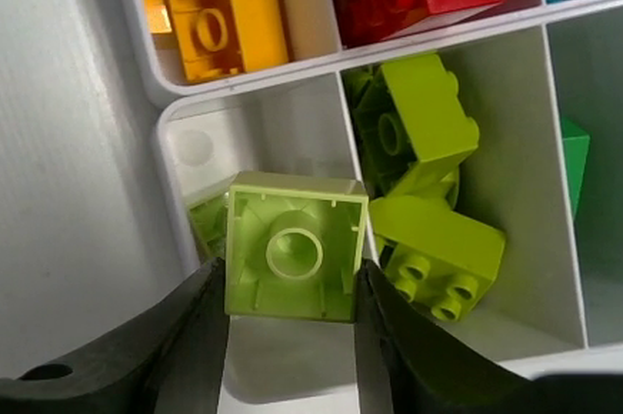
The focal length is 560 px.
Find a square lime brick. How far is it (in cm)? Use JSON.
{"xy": [295, 227], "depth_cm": 13.3}
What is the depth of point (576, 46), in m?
0.189
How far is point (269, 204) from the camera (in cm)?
13.7
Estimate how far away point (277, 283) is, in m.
0.141
